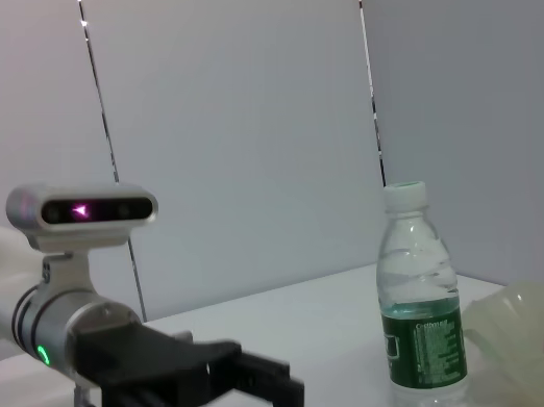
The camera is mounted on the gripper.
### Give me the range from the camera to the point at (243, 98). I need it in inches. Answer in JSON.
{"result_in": 36}

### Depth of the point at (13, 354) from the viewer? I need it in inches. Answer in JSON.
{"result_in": 33}

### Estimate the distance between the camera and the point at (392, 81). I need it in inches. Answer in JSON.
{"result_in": 37}

